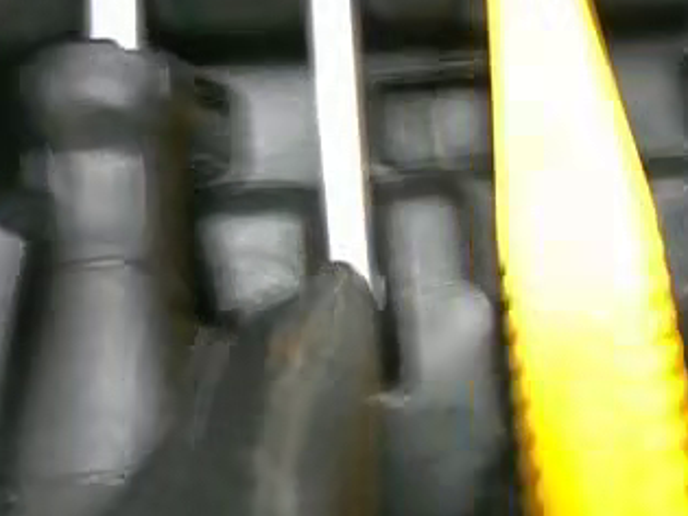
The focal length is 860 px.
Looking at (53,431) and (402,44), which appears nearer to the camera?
(53,431)

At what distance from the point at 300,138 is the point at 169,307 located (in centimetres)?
2.7

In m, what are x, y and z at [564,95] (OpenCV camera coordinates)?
(0.027, -0.020, 0.103)

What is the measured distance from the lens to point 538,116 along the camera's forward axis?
0.102m

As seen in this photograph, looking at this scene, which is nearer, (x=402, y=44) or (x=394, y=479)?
(x=394, y=479)

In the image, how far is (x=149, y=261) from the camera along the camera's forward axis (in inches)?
3.78

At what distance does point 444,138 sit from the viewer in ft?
0.377

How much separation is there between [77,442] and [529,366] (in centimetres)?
4.7

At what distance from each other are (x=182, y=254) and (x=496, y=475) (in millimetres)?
43

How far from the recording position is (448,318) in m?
0.103

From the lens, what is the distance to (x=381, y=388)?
0.326 feet

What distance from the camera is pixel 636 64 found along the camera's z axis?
0.105 meters

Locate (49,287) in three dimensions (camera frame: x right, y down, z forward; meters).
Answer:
(-0.031, 0.003, 0.096)

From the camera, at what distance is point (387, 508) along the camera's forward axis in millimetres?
95

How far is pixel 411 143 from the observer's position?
11.6 cm

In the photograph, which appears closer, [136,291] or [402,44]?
[136,291]

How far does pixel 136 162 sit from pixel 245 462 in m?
0.046

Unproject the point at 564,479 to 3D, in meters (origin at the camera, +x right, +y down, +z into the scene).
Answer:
(0.023, 0.023, 0.087)

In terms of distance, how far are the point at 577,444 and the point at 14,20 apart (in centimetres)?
8.1

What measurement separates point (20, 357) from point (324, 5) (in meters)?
0.055

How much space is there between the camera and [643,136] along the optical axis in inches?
4.04
